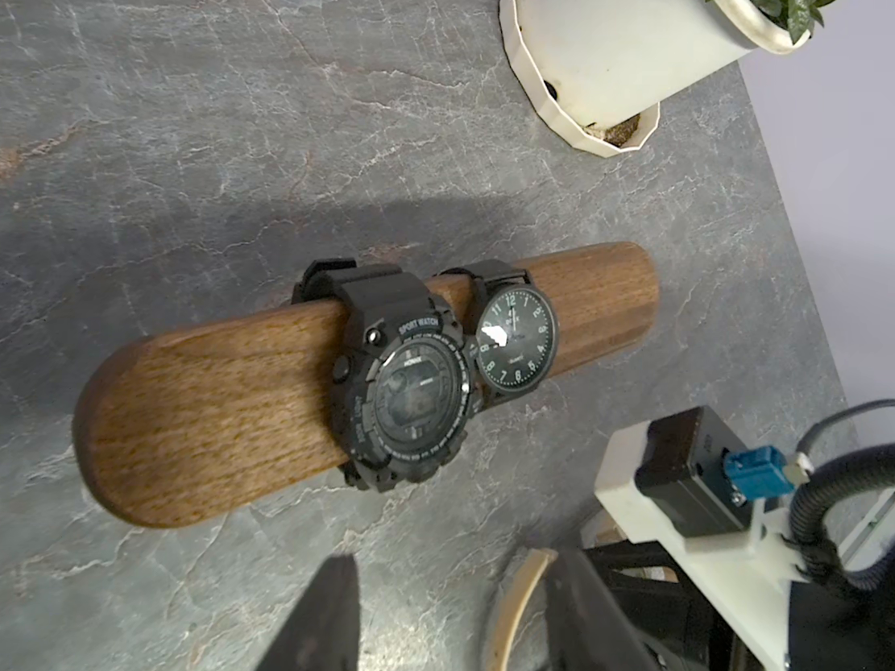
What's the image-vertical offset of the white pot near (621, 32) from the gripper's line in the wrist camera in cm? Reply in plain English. Go 6 centimeters up.
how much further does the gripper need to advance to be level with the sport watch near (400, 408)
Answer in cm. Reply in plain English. 7 centimeters more.
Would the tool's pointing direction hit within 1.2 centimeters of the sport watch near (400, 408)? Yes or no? no
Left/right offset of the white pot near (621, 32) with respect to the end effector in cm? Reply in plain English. About 11 centimeters to the right.
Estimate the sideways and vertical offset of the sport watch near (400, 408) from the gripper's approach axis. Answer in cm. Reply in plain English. It's 1 centimeter to the left and 2 centimeters down.
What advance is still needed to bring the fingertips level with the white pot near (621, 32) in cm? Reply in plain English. Something like 30 centimeters.
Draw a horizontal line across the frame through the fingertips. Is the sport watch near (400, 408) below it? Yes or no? No.
